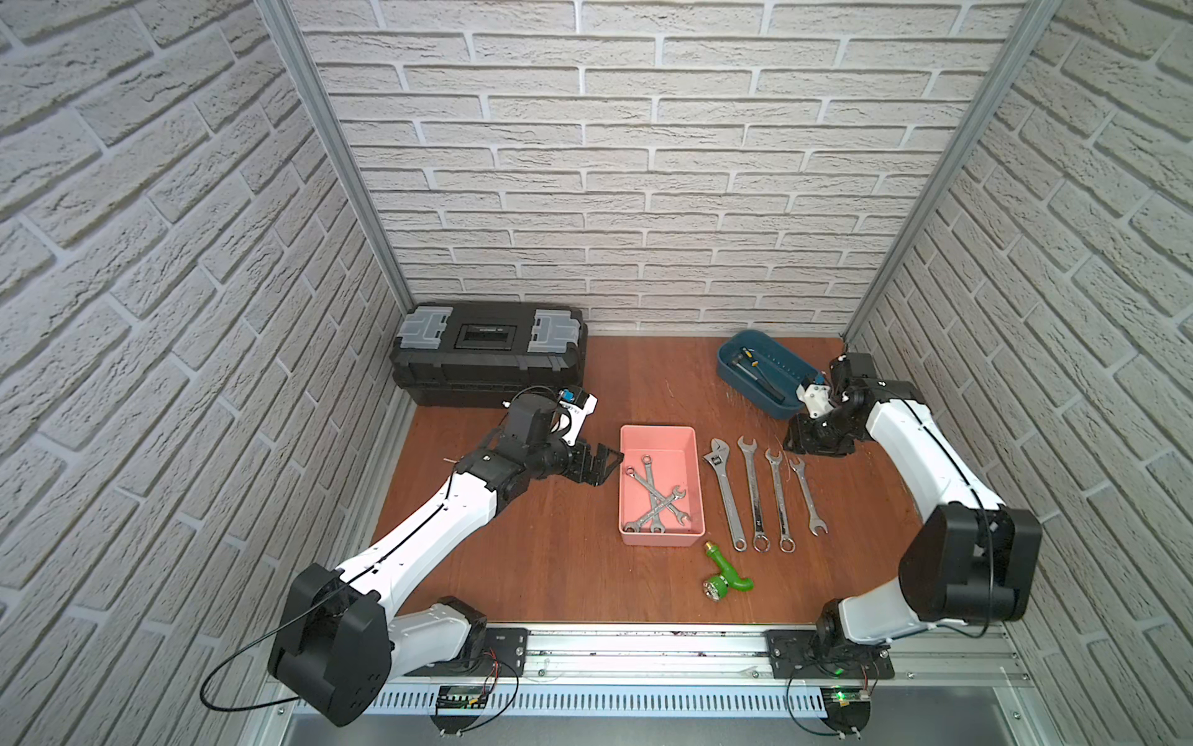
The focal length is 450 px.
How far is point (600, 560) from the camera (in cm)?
85.1
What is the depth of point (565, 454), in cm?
70.8
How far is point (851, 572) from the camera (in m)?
0.85
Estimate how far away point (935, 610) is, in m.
0.45
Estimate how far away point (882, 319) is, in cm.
113.7
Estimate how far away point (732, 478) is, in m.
0.96
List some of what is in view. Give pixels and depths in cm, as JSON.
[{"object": "adjustable steel wrench", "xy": [717, 458], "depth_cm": 98.3}, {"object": "teal plastic storage box", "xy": [754, 364], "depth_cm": 115.5}, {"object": "black tool in teal box", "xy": [745, 358], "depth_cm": 117.0}, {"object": "green toy drill", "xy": [717, 587], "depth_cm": 79.4}]
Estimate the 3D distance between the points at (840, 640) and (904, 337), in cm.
70.5
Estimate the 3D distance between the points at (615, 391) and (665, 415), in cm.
13.8
